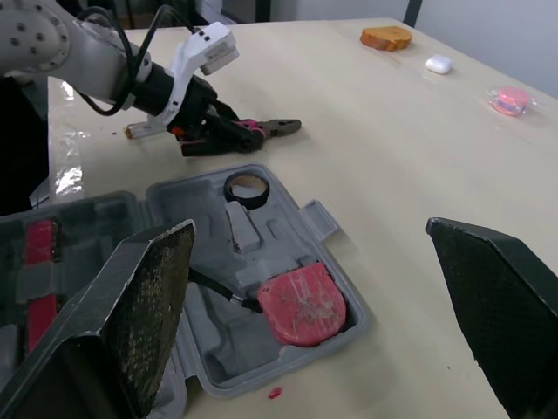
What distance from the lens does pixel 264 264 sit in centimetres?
27.3

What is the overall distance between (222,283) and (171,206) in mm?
97

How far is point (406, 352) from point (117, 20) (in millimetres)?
357

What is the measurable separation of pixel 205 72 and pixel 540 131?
0.490 m

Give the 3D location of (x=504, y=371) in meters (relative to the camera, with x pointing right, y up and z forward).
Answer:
(0.046, -0.033, 0.069)

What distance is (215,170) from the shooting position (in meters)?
0.345

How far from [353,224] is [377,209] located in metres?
0.038

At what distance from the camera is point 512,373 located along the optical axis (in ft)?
0.219

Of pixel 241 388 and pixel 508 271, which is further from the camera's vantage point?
pixel 241 388

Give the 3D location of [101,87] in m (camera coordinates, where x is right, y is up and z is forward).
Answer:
(-0.159, 0.108, 0.305)

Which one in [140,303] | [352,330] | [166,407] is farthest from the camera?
[352,330]

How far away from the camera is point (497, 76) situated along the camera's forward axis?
65.6 cm

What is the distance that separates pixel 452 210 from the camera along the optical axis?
1.157 ft

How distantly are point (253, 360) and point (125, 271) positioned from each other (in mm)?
178

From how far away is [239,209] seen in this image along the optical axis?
0.314 metres

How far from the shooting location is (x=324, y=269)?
0.884 feet

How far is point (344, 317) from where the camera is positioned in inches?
9.50

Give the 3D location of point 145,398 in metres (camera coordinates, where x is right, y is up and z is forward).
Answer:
(-0.026, -0.037, 0.066)

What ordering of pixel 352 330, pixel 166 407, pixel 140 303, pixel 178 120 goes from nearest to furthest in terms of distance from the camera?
pixel 140 303 < pixel 166 407 < pixel 352 330 < pixel 178 120

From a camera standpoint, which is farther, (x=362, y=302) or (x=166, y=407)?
(x=362, y=302)

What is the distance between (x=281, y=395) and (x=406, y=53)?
706 mm

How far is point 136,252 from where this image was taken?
6.8cm

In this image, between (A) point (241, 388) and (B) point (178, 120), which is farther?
(B) point (178, 120)
